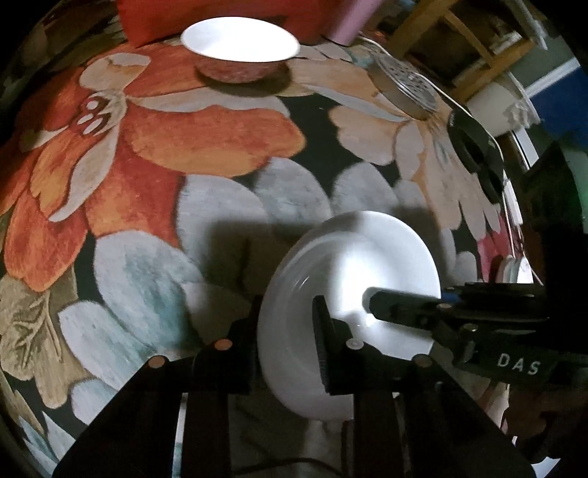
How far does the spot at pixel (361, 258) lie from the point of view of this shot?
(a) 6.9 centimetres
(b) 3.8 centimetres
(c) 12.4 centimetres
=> (c) 12.4 centimetres
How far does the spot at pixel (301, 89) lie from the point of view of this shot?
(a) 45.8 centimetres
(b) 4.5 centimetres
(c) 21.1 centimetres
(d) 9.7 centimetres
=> (c) 21.1 centimetres
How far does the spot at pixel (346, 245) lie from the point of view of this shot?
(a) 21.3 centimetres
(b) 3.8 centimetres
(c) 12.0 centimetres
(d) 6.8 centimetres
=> (c) 12.0 centimetres
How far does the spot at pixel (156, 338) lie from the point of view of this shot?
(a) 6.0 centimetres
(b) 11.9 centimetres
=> (b) 11.9 centimetres
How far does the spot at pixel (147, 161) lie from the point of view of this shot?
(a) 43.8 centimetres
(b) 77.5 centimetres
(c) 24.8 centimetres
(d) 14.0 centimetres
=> (d) 14.0 centimetres
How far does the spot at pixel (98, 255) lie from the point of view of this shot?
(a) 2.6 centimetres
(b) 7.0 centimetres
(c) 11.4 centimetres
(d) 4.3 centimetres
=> (c) 11.4 centimetres
